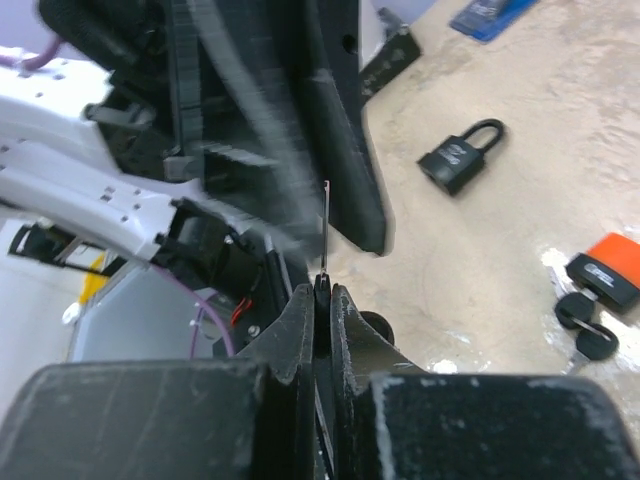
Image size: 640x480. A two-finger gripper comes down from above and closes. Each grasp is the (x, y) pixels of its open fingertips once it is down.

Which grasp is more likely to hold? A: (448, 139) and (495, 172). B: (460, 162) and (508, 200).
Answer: A

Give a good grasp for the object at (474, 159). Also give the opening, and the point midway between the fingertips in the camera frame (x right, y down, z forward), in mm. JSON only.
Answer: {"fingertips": [[462, 126], [507, 162]], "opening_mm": 82, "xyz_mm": [160, -105, 402]}

